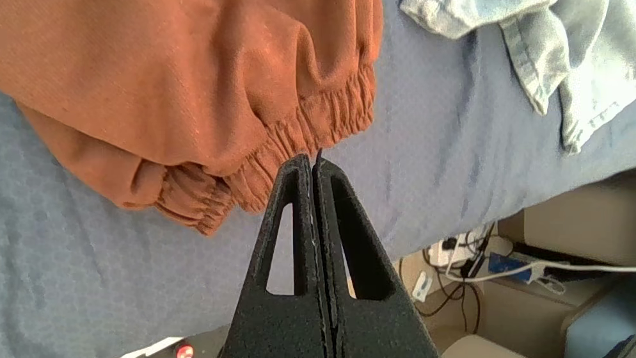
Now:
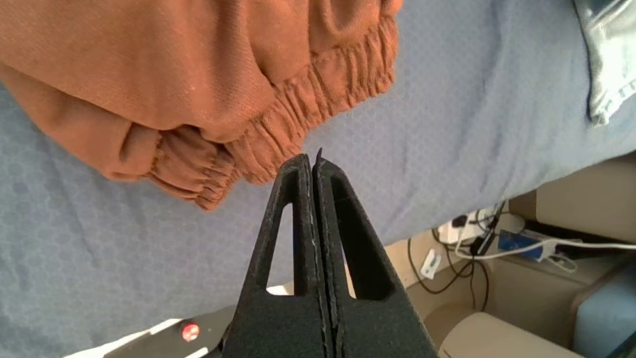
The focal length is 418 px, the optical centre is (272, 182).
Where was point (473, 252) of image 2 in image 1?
[463, 274]
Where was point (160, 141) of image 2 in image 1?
[166, 175]
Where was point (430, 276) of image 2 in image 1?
[422, 298]
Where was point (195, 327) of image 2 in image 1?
[189, 349]
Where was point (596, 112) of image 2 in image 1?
[568, 141]
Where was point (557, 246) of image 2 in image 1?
[545, 269]
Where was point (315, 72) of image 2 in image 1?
[302, 113]
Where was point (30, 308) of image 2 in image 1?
[43, 325]
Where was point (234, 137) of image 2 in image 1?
[231, 171]
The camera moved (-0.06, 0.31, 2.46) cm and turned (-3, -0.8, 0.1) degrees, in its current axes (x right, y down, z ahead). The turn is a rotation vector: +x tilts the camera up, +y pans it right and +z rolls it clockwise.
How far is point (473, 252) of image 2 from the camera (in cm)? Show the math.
In image 1: (463, 274)
Lens distortion: small
With the camera's turn undone = (463, 274) rotated by (3, 0.8, -0.1) degrees = (468, 251)
Parallax in x = 468 - 473 = -5 px, too small to triangulate
Depth by eye ≈ 129.5 cm
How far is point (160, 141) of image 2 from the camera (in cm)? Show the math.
In image 1: (166, 175)
Lens distortion: small
With the camera's turn undone = (166, 175) rotated by (3, 0.8, -0.1) degrees = (172, 153)
Parallax in x = 172 - 160 = 12 px
Pixels from centre = 172 - 272 = -100 px
Depth = (focal length · move right - pixels from centre · move ahead) / parallax = (418 · (-0.06) - (-100) · 2.46) / 12 = (-25.08 - (-246)) / 12 = 220.92 / 12 = 18.4 cm
